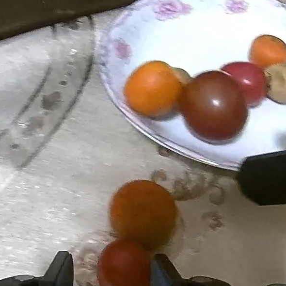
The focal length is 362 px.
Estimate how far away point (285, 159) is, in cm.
11.0
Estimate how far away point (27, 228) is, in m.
0.201
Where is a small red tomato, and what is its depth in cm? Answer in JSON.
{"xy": [124, 269], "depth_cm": 14.9}
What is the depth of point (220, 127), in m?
0.192
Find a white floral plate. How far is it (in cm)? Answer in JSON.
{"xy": [204, 35], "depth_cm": 26.4}
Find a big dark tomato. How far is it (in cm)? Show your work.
Position in the image: (214, 106)
Edge pixels: (197, 75), (232, 139)
Span in pixels = sqrt((232 - 197)^2 + (139 - 75)^2) = 73 px
Real span: about 4.1 cm
Distance from the camera = focal length * real span / span in pixels = 362 * 4.1 / 73 = 20.3 cm
